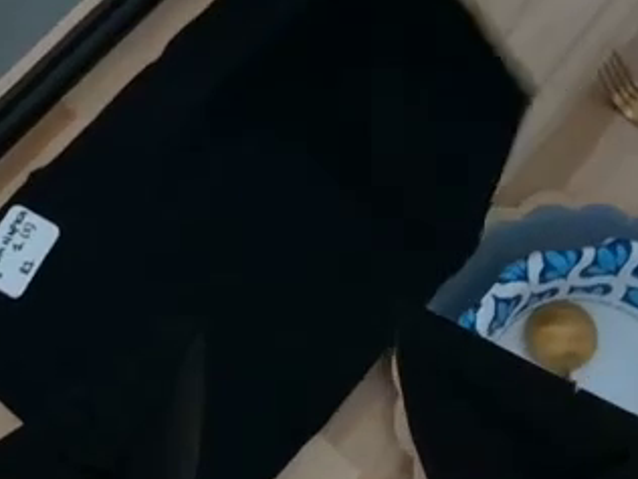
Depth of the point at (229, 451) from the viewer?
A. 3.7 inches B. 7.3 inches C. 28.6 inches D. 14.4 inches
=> D
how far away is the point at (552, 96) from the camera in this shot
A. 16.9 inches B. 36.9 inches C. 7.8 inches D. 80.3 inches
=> A
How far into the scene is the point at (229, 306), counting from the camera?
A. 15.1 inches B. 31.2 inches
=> A
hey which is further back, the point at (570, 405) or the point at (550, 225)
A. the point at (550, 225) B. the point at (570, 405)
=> A
